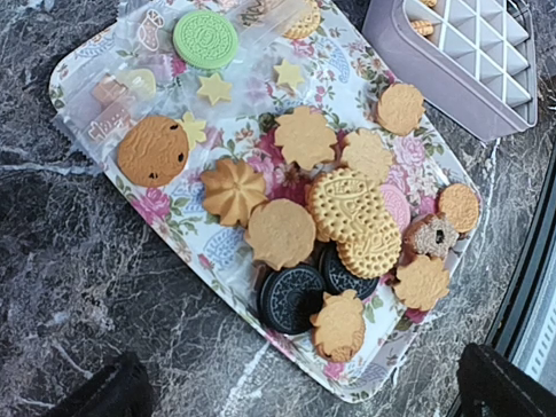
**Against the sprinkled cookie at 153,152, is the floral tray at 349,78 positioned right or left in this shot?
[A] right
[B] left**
[A] right

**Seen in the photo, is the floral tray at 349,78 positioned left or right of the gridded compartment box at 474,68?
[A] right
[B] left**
[B] left

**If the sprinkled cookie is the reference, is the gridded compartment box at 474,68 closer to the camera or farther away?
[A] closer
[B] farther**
[B] farther

